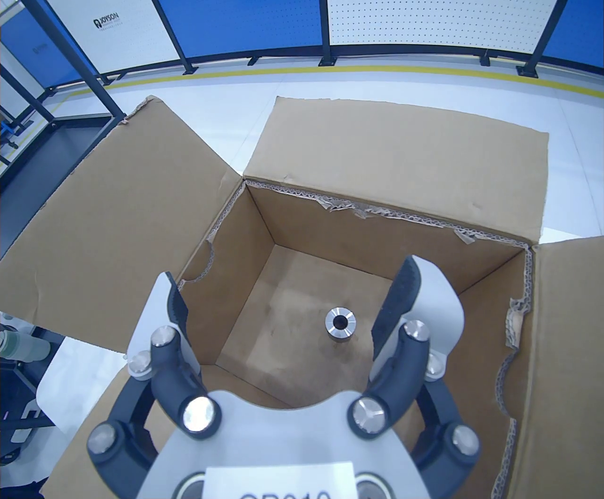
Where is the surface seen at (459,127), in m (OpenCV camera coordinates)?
(0.176, -0.129, 0.228)

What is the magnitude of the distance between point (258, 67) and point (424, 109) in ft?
8.092

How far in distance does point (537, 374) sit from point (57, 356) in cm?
67.2

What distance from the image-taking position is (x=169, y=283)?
10.1 cm

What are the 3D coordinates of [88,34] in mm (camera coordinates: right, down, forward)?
(-2217, -2353, 2173)

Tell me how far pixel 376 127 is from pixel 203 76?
271.1cm

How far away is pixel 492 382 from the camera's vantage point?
0.179 meters

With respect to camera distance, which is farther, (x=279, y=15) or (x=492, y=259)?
(x=279, y=15)

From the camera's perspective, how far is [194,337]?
11.09 inches

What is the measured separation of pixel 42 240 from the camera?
16.8 cm

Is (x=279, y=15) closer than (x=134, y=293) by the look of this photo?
No

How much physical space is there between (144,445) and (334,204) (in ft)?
0.772

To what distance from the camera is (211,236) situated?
0.265 metres

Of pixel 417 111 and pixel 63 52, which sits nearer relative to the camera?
pixel 417 111

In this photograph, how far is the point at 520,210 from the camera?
0.192m

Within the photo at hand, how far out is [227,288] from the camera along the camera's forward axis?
316 millimetres

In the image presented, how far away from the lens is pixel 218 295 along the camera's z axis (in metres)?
0.303

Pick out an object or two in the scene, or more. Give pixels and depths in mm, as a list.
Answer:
- box (396, 156): 237 mm
- short metal cylinder (339, 324): 312 mm
